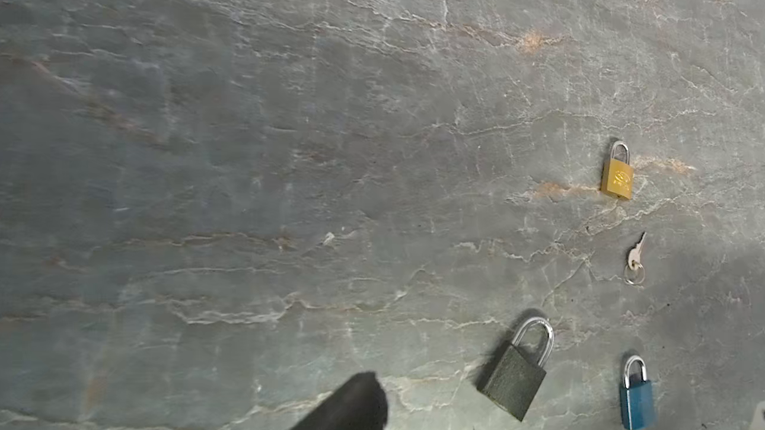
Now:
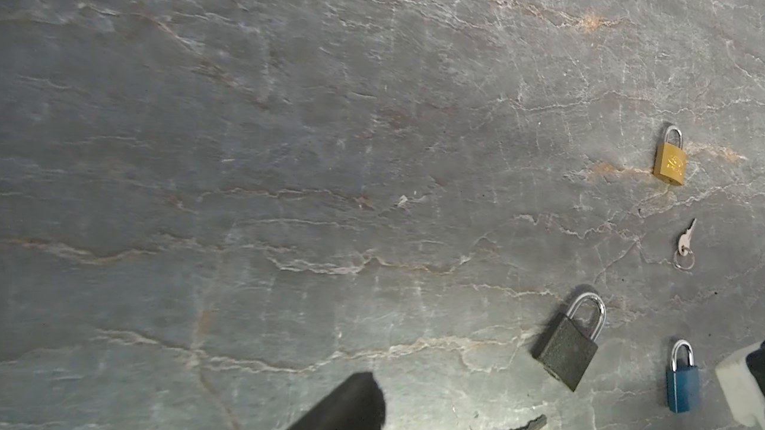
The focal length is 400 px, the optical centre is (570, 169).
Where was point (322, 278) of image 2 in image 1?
[238, 329]
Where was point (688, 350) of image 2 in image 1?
[641, 365]
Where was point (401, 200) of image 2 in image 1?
[327, 238]
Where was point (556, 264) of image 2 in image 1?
[501, 291]
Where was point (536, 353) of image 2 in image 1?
[481, 385]
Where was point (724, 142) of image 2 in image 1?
[672, 154]
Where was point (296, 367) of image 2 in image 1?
[209, 428]
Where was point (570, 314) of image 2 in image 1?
[516, 341]
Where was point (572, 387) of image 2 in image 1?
[520, 416]
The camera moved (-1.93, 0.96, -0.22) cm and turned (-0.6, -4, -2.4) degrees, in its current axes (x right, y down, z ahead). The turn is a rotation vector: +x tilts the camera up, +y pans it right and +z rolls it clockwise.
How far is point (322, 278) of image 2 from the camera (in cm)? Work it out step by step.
Match in image 1: (238, 329)
Lens distortion: small, but non-square pixels can throw off triangulation
Depth by eye ≈ 18.5 cm
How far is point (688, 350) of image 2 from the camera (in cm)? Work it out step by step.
Match in image 1: (641, 365)
Lens distortion: small, but non-square pixels can throw off triangulation
Depth by eye ≈ 29.1 cm
